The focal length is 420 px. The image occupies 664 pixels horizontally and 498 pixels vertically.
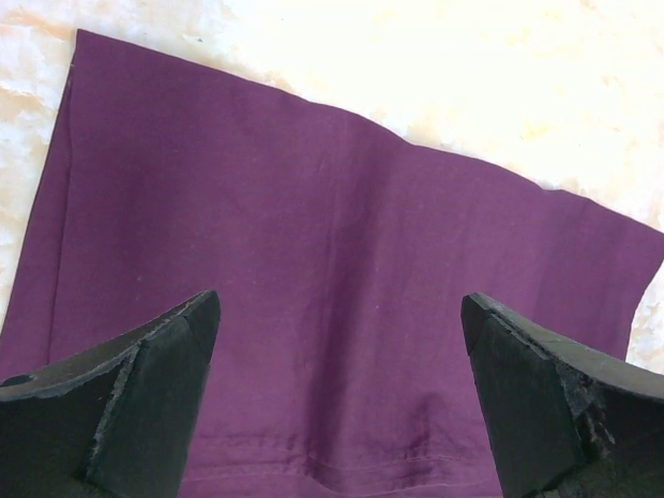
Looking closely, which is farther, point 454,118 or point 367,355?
point 454,118

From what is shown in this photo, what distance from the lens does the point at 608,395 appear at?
0.067 m

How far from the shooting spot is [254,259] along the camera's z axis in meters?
0.321

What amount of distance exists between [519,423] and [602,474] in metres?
0.031

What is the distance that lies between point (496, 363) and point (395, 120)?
29.1 centimetres

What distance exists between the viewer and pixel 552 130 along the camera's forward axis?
17.32 inches

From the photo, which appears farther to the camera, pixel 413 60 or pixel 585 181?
pixel 585 181

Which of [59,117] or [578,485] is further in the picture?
[59,117]

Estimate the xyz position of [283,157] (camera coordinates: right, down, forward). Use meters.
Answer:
(-0.038, -0.071, 0.328)

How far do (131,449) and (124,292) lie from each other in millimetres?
220

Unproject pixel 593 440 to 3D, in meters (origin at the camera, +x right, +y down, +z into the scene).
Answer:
(0.045, 0.033, 0.071)

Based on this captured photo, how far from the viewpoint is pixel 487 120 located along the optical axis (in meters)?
0.406

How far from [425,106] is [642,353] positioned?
1.357ft

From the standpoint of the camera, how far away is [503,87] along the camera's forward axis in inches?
16.28

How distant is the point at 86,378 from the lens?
76mm

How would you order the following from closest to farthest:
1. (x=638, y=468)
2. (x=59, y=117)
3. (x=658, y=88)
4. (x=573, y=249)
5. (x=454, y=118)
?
1. (x=638, y=468)
2. (x=59, y=117)
3. (x=454, y=118)
4. (x=573, y=249)
5. (x=658, y=88)

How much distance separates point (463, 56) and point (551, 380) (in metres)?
0.382

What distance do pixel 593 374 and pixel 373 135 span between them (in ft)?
0.966

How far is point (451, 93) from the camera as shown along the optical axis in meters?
0.390

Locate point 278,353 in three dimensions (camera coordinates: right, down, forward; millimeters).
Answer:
(-41, 82, 328)

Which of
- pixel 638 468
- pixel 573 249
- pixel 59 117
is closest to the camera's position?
pixel 638 468

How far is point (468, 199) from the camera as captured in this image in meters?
0.356

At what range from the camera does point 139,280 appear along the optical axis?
28.9cm
